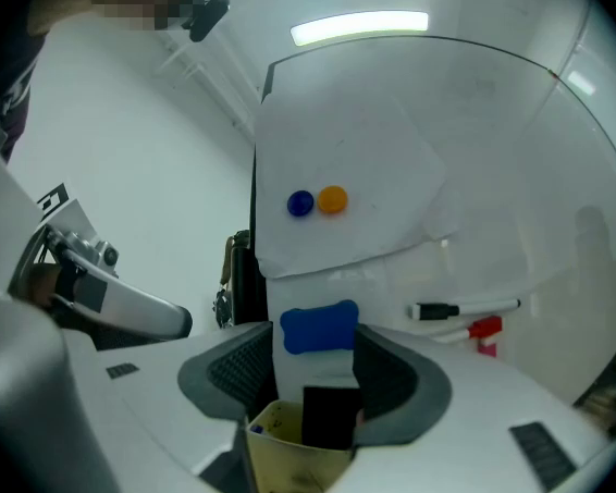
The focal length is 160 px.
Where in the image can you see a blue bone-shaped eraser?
(318, 328)

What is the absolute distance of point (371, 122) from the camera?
17.1 cm

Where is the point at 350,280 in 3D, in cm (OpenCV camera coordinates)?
(3.8, 3.0, 14.1)

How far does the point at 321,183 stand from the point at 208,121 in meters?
2.436

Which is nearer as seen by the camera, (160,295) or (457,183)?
(457,183)

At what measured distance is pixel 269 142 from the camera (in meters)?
0.214

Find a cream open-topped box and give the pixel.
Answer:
(285, 460)

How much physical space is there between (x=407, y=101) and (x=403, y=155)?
4.42 inches

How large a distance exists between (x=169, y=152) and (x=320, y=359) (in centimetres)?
191.2

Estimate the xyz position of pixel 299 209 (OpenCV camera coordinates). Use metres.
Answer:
(-0.008, -0.038, 0.168)

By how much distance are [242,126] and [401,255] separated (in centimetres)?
299.4

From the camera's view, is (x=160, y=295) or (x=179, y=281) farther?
(x=179, y=281)

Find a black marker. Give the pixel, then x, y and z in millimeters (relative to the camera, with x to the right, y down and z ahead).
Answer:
(451,311), at (116, 54, 103)

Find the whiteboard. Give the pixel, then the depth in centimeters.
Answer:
[418,161], 14.3 centimeters

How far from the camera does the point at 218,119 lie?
1.753m

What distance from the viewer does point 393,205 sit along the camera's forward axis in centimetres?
14.2

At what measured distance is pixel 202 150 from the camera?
1540 mm

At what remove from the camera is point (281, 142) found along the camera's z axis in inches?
8.15

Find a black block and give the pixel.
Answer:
[330, 416]

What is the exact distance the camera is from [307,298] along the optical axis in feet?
0.493

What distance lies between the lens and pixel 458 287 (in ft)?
0.356

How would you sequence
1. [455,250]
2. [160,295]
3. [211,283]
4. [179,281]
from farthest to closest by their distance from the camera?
[211,283]
[179,281]
[160,295]
[455,250]
